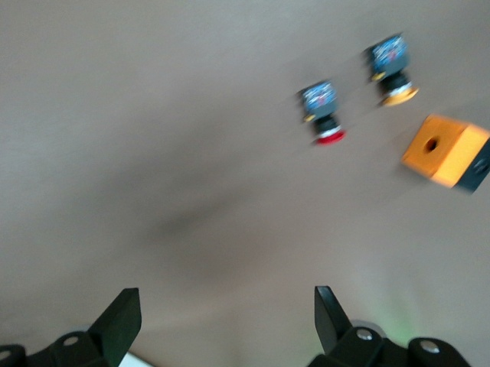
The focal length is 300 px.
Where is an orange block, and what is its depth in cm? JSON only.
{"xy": [445, 151], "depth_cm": 36.0}
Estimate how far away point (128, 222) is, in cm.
44.7
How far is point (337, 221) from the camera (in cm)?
46.9
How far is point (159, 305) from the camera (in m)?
0.513
